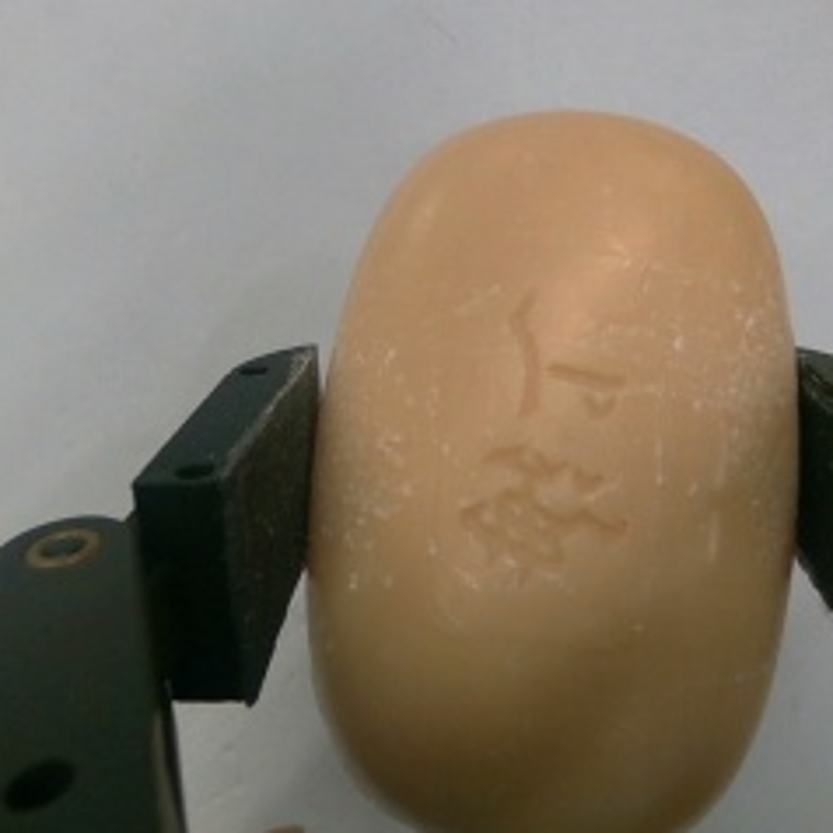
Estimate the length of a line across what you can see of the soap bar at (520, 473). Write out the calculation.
True size ≈ 5.6 cm
Edge pixels: (317, 464), (793, 487)
Size in the image = √((793 − 317)² + (487 − 464)²) = 477 px
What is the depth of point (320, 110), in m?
0.161
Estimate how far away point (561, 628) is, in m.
0.076
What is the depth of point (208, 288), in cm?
15.4
